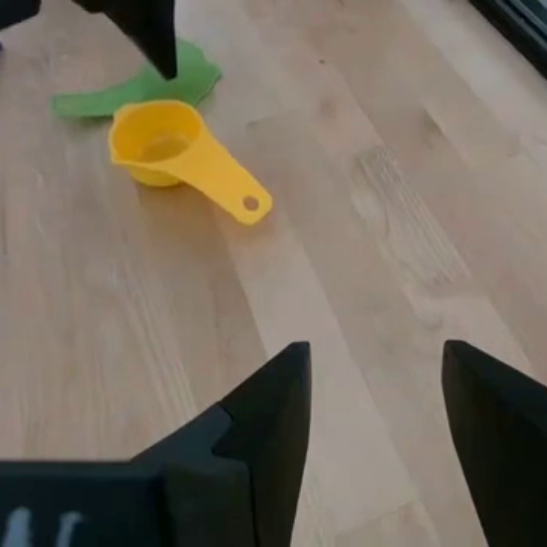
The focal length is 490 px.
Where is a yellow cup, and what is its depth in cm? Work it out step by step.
Position in the image: (164, 146)
Edge pixels: (113, 123), (256, 180)
Size in the image = sqrt((256 - 113)**2 + (180 - 123)**2) = 154 px
Actual size ~ 10.5 cm
Distance = focal length * actual size / size in the image = 490 * 10.5 / 154 = 33.4 cm
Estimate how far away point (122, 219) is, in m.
0.344
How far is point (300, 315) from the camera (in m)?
0.303
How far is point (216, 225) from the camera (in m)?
0.339
